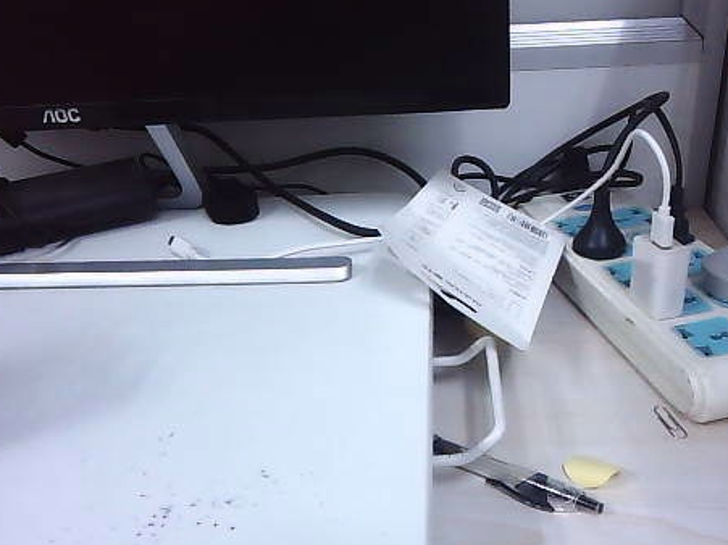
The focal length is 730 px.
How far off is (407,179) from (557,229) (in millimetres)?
145

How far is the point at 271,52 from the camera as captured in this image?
0.442 metres

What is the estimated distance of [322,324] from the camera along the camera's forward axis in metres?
0.405

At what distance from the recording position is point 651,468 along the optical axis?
14.27 inches

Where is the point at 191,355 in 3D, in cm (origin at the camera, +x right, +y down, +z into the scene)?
(-8.9, 4.3, 39.0)

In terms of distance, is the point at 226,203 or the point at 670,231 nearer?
the point at 670,231

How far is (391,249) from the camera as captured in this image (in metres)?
0.429

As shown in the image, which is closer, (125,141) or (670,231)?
(670,231)

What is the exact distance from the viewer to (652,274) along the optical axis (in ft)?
1.375

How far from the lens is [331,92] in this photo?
1.471 ft

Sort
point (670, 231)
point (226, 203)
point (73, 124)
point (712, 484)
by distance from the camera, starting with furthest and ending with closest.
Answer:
point (226, 203), point (73, 124), point (670, 231), point (712, 484)

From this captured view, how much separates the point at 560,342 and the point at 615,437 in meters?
0.100

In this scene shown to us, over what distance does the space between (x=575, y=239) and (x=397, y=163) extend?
174 millimetres

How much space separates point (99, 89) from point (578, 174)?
0.362 m

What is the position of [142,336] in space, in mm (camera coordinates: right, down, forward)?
(-120, 35, 414)

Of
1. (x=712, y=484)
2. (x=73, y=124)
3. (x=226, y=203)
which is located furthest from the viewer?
(x=226, y=203)

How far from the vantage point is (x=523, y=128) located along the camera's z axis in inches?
24.20

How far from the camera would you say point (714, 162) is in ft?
2.001

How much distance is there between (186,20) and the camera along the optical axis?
1.445 ft

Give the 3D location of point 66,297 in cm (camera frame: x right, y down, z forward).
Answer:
(-18.1, 1.6, 46.8)

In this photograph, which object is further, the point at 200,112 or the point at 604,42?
the point at 604,42

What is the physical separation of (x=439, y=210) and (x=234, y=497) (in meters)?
0.267

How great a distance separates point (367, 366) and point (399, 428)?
0.053 meters
